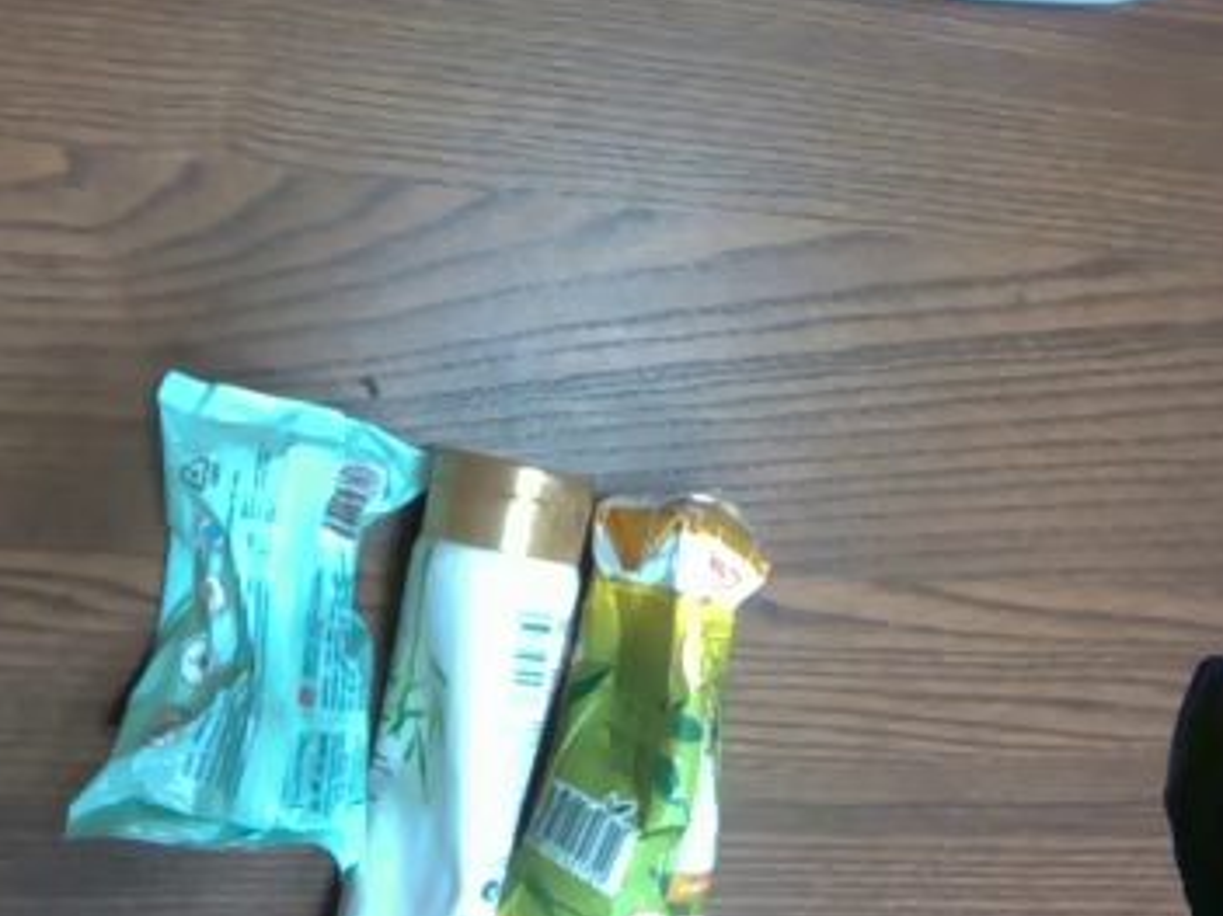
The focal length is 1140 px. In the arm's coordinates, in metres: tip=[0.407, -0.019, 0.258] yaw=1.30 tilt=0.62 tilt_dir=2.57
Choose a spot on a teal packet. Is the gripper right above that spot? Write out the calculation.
Teal packet: pixel (280, 475)
Going straight down, the gripper lands at: (379, 542)
Gap right in the picture ≈ -0.029 m
Gap up in the picture ≈ 0.020 m
Picture right, in the arm's axes = (cos(yaw), sin(yaw)) = (cos(1.30), sin(1.30)) = (0.267, 0.964)
Picture up, in the arm's axes = (-sin(yaw), cos(yaw)) = (-0.964, 0.267)
Move = gap right * picture right + gap up * picture up = -0.029 * (0.267, 0.964) + 0.020 * (-0.964, 0.267) = (-0.027, -0.023) m
Goal = tip + move = (0.407, -0.019) + (-0.027, -0.023) = (0.380, -0.042) m
Length of the move = sqrt((-0.027)^2 + (-0.023)^2) = 0.035 m
Lined up (within 0.02 m)? 0.035 >= 0.02, so no
